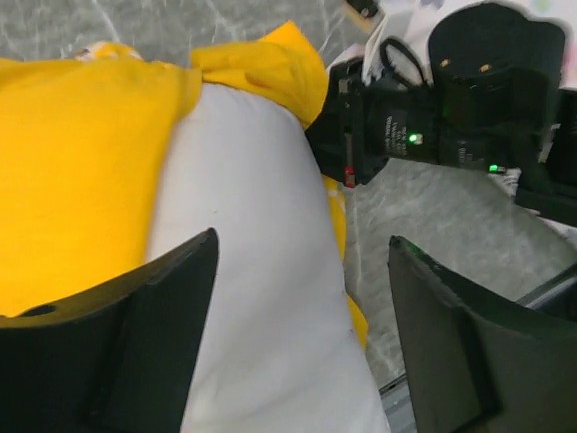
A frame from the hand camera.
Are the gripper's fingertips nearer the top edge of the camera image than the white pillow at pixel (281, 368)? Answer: Yes.
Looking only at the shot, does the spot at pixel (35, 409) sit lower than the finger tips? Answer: Yes.
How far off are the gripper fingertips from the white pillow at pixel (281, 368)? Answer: Distance is 0.126 metres.
